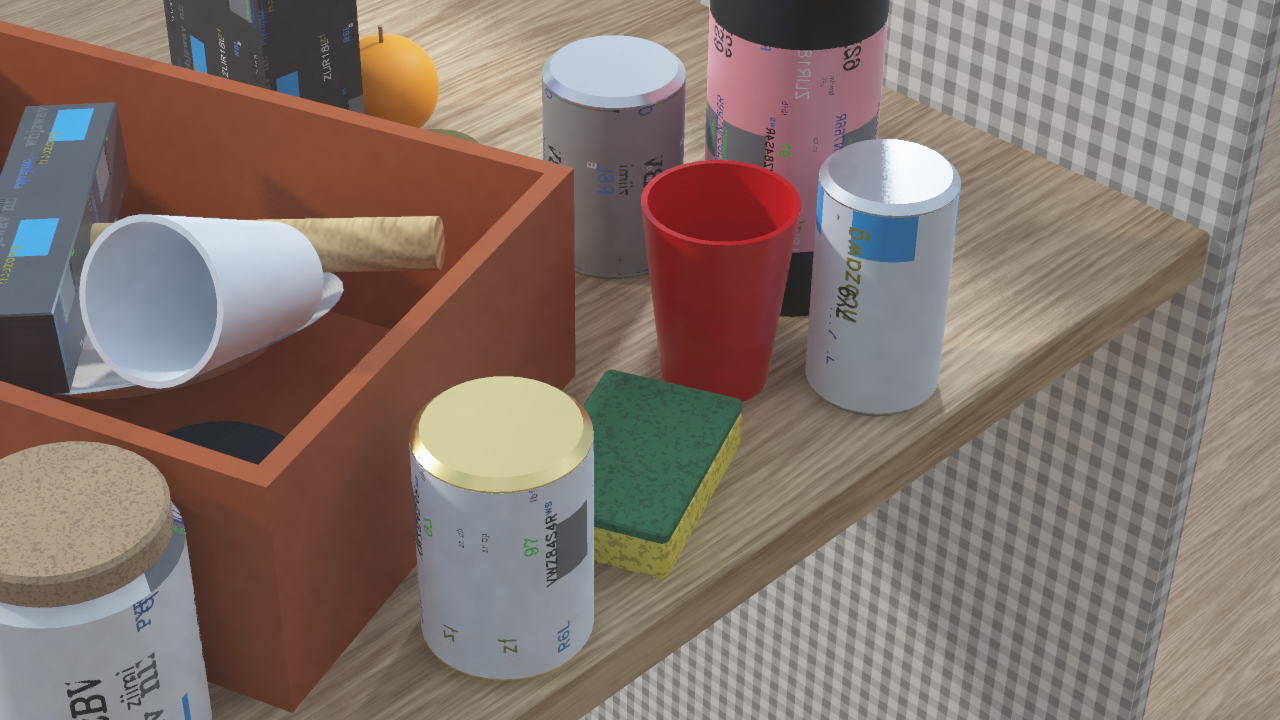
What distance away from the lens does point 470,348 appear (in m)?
0.962

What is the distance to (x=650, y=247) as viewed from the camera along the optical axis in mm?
1027

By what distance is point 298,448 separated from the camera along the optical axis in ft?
2.769

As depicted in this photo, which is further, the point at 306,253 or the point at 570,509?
the point at 306,253

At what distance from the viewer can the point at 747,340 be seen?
104.2cm

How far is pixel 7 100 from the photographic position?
3.749 ft

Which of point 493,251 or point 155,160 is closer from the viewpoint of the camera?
point 493,251

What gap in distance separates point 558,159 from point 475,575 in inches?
12.35

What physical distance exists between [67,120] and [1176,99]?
22.87 inches

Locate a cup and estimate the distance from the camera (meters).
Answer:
(174, 293), 0.953 meters

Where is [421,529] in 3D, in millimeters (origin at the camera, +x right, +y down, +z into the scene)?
(-89, 69, 882)

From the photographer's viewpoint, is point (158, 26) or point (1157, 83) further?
point (158, 26)

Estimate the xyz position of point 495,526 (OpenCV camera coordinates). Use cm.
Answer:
(-5.7, 6.5, 85.6)

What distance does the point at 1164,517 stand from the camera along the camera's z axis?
131.3 cm

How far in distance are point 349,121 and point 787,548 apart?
29.3cm

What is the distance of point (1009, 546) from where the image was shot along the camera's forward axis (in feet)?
4.667

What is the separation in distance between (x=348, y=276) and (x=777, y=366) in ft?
0.728

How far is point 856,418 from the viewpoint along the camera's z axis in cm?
106.0
